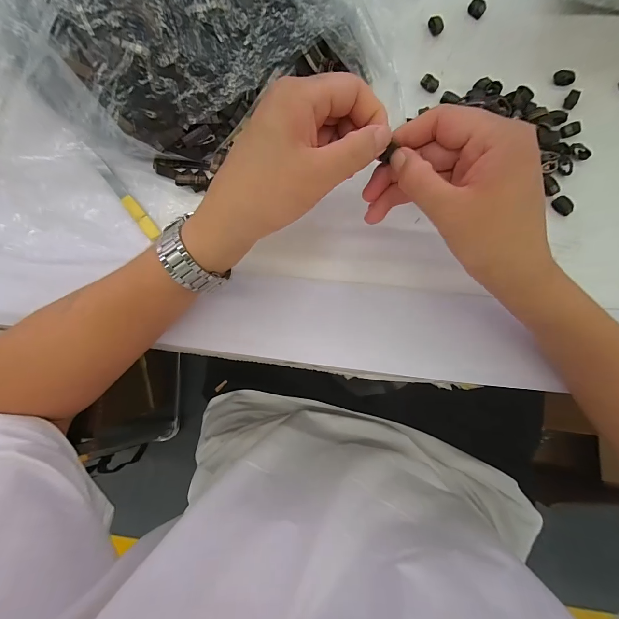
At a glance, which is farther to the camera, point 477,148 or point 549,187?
point 549,187

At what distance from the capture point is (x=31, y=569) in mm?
167

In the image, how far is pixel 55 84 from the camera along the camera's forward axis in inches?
10.93

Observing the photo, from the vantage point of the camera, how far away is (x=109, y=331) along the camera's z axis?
0.23 metres

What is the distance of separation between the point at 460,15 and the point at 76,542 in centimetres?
57.8

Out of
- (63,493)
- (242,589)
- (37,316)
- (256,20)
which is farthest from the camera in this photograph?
(256,20)

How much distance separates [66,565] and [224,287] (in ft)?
0.69

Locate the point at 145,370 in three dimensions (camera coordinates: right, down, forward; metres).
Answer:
(-0.472, 0.175, 0.889)

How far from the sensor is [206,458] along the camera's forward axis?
1.432 feet

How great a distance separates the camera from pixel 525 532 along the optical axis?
377 mm

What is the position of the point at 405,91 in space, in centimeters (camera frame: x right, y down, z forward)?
(10.1, -22.9, 32.4)

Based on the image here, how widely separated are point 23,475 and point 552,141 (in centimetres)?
50.9

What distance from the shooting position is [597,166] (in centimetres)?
30.6

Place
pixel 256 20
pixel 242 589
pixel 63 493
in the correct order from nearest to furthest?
pixel 242 589 < pixel 63 493 < pixel 256 20

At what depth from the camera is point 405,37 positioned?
33.4cm

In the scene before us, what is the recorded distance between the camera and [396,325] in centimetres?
30.4

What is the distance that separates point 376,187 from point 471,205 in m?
0.07

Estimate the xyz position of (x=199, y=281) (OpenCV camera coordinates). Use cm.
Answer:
(-8.1, -2.0, 22.7)

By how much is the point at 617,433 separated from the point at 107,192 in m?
0.50

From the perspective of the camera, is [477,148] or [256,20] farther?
[256,20]

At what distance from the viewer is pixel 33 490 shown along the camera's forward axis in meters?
0.20

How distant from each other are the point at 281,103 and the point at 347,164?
54 mm

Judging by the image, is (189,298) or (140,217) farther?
(140,217)
